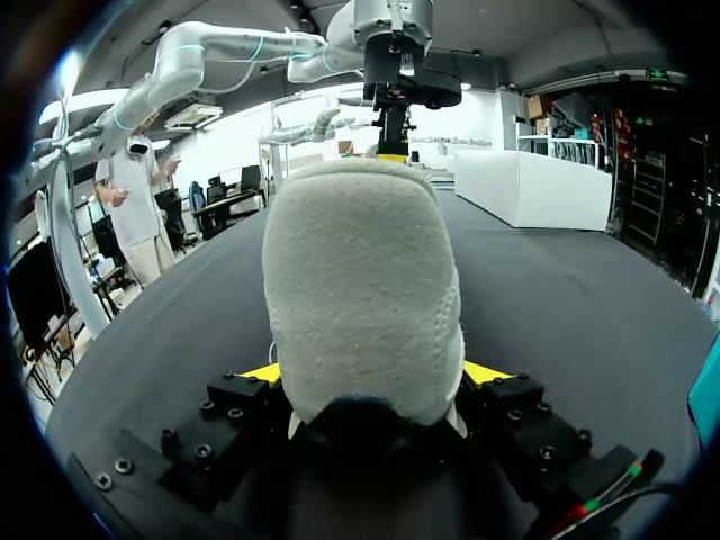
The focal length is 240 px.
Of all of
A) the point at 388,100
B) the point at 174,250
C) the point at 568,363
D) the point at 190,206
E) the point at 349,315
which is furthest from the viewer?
the point at 174,250

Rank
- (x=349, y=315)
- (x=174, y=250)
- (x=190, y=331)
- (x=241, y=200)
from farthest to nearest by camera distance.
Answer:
(x=174, y=250) > (x=241, y=200) > (x=190, y=331) > (x=349, y=315)

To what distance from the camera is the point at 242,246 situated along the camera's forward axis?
391 millimetres

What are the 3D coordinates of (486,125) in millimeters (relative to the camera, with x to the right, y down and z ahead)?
(2134, -2948, 3551)

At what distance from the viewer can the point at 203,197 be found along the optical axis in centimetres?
223.3

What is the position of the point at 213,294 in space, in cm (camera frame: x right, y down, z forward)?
(-20.2, 2.2, 24.1)

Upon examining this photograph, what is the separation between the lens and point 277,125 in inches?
59.45

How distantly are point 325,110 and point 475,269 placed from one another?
1455 mm

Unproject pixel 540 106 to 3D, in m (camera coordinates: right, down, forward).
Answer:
(3.028, -3.156, 2.699)

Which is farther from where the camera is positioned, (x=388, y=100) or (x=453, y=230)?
(x=453, y=230)

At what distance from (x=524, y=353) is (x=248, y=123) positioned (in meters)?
5.69

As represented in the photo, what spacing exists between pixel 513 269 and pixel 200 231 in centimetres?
341.0

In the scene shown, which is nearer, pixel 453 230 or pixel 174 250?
pixel 453 230

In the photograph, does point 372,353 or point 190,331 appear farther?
point 190,331

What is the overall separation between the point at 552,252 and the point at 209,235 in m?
3.29

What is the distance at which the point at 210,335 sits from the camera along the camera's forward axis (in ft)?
0.57

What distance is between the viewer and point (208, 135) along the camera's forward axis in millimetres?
3688

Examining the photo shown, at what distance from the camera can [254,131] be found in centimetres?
382.3

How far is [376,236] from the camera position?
60mm

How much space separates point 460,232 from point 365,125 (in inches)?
88.55

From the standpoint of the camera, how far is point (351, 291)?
6.1 cm

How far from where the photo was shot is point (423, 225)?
62 mm

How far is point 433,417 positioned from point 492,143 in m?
4.85
